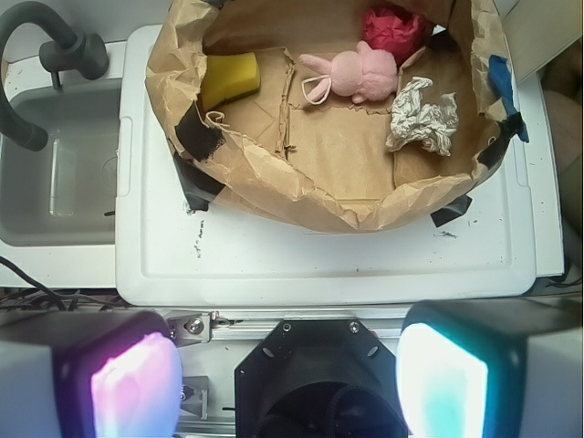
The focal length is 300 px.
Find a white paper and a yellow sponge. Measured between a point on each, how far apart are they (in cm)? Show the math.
White paper: pixel (422, 116), depth ≈ 24.3 cm
Yellow sponge: pixel (230, 78), depth ≈ 27.0 cm
Difference across the image ≈ 16.8 cm
Depth difference = 27.0 − 24.3 = 2.7 cm
Total distance = √(difference across the image² + depth difference²) = √(16.8² + 2.7²) = 17.0 cm
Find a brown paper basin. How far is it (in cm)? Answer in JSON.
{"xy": [274, 182], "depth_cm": 17.1}
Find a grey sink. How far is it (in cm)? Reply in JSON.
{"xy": [55, 164], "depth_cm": 36.9}
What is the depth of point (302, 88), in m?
0.28
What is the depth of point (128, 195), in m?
0.30
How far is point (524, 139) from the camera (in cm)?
16.8
